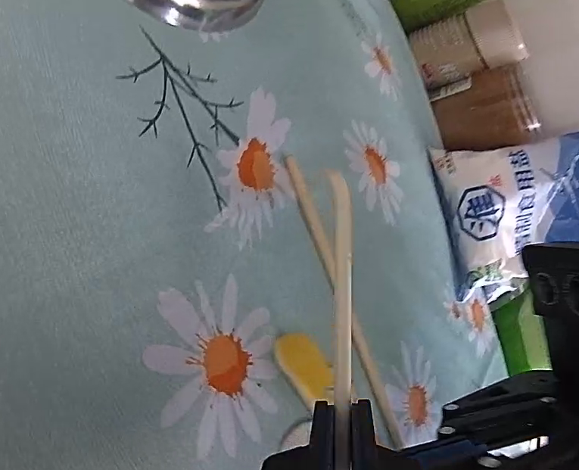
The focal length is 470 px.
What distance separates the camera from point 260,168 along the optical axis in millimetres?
180

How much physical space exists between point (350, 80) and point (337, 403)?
0.651 ft

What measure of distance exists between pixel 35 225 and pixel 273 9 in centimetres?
16.5

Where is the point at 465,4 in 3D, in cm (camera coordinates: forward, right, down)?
(32.2, 13.2, -18.9)

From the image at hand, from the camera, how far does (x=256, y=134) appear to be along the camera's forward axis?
183mm

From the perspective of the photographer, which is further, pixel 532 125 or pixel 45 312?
pixel 532 125

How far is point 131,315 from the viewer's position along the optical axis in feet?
0.399

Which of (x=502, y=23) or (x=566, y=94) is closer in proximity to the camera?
(x=502, y=23)

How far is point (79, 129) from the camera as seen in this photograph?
0.123 m

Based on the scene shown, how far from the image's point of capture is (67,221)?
114 millimetres

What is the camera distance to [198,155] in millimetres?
157

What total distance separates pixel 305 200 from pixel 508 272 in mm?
206

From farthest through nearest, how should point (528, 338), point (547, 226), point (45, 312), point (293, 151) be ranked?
point (528, 338) → point (547, 226) → point (293, 151) → point (45, 312)

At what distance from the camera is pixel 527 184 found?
30.5 centimetres

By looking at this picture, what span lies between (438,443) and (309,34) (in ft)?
0.704

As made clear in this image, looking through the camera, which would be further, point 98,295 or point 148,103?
point 148,103

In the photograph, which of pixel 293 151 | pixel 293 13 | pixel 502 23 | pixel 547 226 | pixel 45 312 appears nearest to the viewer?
pixel 45 312

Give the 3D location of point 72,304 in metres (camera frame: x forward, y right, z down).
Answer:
(0.109, -0.056, 0.016)

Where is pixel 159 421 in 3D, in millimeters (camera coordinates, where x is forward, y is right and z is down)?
(118, -37, 50)

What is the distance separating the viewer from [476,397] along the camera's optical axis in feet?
0.715

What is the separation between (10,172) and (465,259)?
0.952 ft

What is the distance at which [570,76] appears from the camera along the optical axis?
0.335 meters

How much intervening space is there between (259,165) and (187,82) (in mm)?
43
